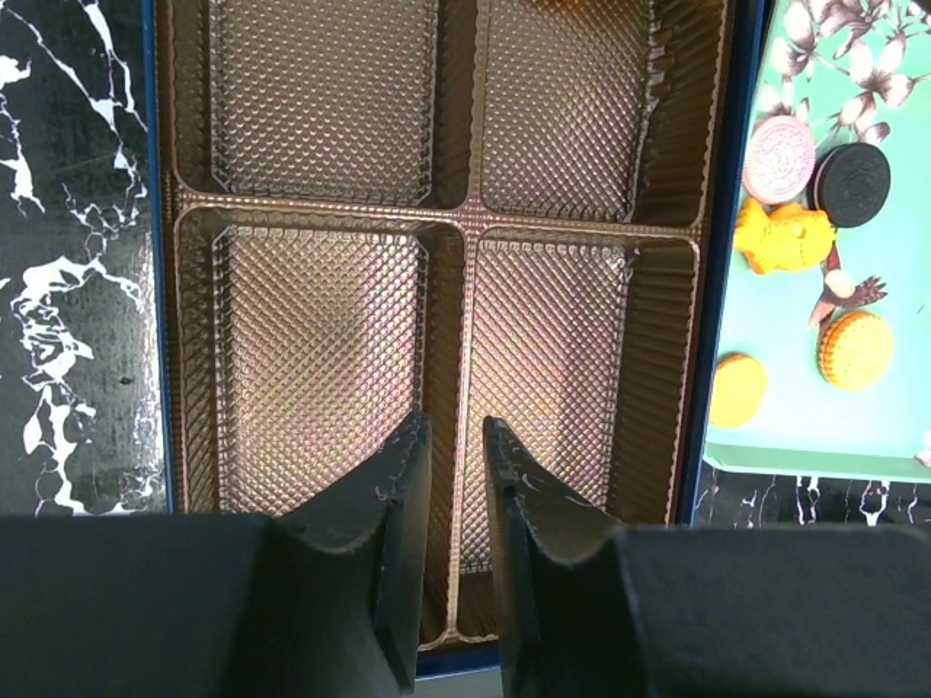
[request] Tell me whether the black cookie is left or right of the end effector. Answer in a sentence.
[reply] The answer is right.
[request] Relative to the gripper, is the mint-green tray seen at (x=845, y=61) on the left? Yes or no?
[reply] No
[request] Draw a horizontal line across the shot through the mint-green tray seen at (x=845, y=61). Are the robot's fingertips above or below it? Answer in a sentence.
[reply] The robot's fingertips appear below the mint-green tray seen at (x=845, y=61) in the shot.
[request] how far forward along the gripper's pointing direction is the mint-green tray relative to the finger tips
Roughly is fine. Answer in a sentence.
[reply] I'd say 24 cm.
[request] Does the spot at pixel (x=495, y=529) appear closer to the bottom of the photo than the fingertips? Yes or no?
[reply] Yes.
